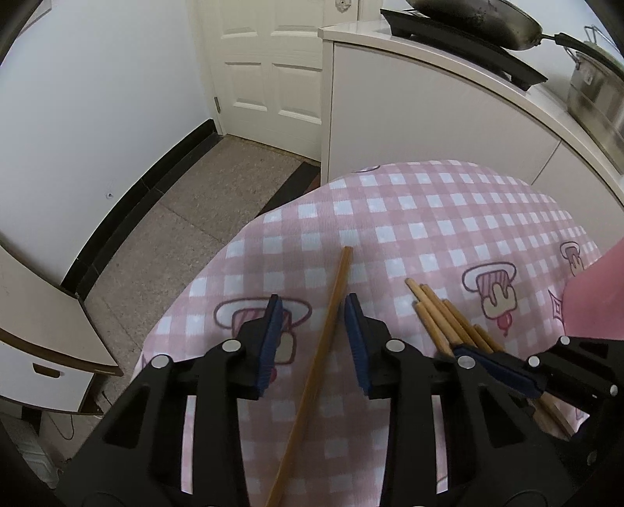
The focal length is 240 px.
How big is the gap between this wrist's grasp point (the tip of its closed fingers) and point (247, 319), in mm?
37

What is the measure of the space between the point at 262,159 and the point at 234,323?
1243mm

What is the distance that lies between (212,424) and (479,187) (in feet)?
0.77

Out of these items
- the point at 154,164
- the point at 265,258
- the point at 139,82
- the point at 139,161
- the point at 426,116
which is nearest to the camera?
the point at 265,258

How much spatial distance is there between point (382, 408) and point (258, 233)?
127mm

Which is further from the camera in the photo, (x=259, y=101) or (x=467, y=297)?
(x=259, y=101)

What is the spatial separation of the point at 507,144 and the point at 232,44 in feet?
3.83

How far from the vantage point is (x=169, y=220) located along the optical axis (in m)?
1.03

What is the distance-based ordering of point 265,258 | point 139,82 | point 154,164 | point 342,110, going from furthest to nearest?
1. point 154,164
2. point 139,82
3. point 342,110
4. point 265,258

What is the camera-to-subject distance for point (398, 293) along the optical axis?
0.13 meters

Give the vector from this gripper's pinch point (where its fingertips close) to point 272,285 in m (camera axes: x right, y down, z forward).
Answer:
(-0.023, -0.010, 0.004)

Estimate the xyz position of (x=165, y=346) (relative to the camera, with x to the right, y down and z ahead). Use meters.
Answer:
(-0.088, 0.062, 0.113)

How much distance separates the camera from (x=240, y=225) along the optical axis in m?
1.01

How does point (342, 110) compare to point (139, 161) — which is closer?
point (342, 110)

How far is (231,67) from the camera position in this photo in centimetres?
92.5

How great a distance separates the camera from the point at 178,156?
1.21 metres

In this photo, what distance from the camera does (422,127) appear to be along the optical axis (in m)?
0.32

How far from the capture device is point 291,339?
0.389ft

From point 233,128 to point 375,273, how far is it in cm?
146.4

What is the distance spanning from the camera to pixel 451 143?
1.025 feet

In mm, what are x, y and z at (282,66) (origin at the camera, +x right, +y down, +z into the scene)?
(-135, -749, 835)

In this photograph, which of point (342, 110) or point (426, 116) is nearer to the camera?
point (426, 116)

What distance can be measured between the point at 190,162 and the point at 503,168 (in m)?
1.46

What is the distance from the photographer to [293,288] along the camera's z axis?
134 mm

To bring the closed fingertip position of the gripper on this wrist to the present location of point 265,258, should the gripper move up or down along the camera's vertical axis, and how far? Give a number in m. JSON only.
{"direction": "up", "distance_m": 0.024}

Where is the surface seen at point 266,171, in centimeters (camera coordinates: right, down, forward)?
(-24.2, -35.9, 118.9)

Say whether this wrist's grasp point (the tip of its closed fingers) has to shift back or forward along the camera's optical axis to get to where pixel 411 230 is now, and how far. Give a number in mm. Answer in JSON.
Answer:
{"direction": "forward", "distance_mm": 22}
